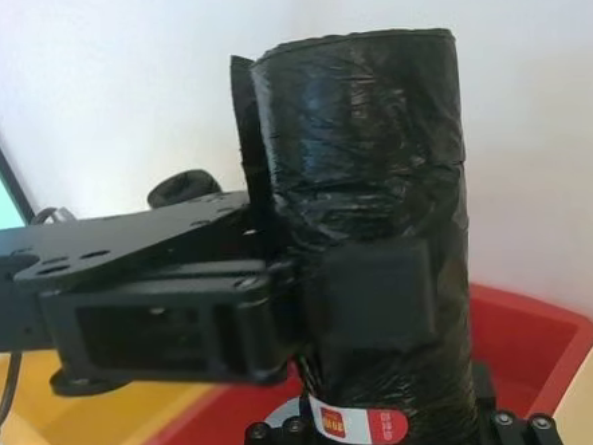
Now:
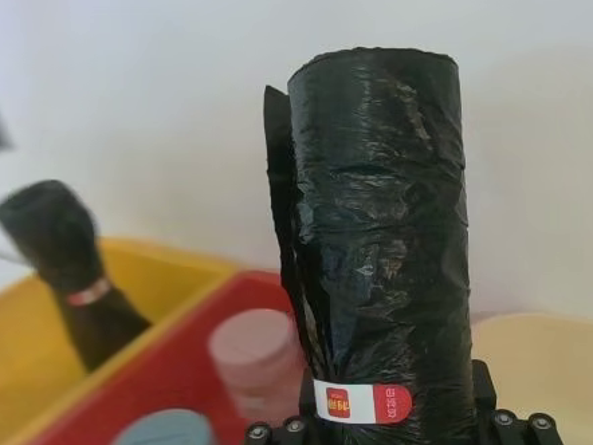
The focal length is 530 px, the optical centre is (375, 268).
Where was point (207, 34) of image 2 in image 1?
[352, 29]
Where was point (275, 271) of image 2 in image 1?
hidden
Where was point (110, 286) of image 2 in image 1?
hidden
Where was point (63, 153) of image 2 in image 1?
[194, 146]
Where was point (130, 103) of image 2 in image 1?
hidden
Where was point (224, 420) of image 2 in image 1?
hidden
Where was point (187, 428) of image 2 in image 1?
hidden
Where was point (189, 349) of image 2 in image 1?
hidden
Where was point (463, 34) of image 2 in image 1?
out of view
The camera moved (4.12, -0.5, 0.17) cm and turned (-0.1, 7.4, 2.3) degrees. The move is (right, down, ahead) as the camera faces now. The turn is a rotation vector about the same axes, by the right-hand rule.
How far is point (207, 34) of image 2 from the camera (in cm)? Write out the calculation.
In image 1: (352, 29)
Lens distortion: small
With the camera's turn undone = (352, 29) rotated by (0.1, -7.4, -2.3) degrees = (273, 27)
Disparity in x = 273 - 207 = 66 px
Pixels from centre = 273 - 375 = -102 px
Depth = (focal length * move right - pixels from centre * move ahead) / disparity = (530 * 4.12 - (-102) * 0.17) / 66 = (2183.6 - (-17.34)) / 66 = 2200.94 / 66 = 33.3 cm
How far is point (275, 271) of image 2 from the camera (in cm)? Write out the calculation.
In image 1: hidden, so can't triangulate
Depth ~ 40.9 cm
